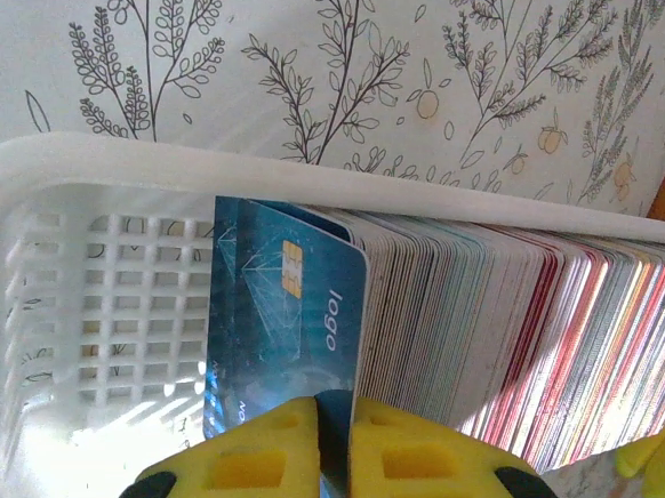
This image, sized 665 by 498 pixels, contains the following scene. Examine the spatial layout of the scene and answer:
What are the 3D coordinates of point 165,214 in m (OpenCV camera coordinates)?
(-0.045, -0.009, 0.118)

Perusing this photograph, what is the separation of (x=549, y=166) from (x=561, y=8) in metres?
0.060

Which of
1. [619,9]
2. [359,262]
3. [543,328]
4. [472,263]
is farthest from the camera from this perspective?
[619,9]

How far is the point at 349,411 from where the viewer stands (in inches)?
3.09

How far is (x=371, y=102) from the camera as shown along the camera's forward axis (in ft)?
0.454

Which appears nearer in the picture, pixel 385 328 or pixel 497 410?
pixel 385 328

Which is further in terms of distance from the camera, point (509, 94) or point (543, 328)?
point (509, 94)

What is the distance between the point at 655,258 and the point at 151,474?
0.157m

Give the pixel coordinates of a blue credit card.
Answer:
[285, 307]

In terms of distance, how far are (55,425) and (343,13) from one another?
143 mm

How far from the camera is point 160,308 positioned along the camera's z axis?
12.6cm

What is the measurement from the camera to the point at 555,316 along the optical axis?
0.403 feet

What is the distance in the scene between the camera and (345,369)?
3.14 inches

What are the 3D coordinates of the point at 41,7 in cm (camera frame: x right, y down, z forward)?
(-6.2, -5.1, 9.3)

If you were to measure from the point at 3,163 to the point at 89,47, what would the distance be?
0.152 feet

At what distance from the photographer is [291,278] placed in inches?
3.64

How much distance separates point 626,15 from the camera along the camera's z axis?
179mm

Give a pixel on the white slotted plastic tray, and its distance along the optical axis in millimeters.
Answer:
[73, 182], 72 millimeters

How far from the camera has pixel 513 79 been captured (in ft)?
0.534
